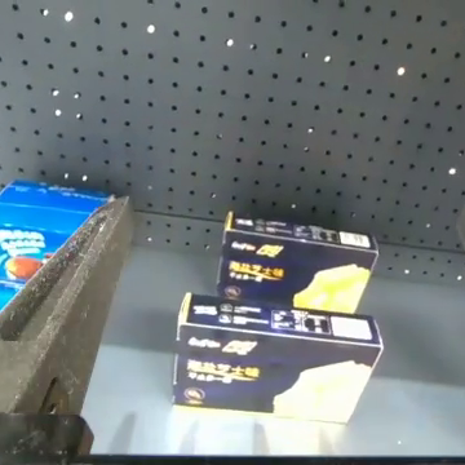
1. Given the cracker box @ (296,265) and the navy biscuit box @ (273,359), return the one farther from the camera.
the cracker box
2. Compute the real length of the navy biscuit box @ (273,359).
17.7 cm
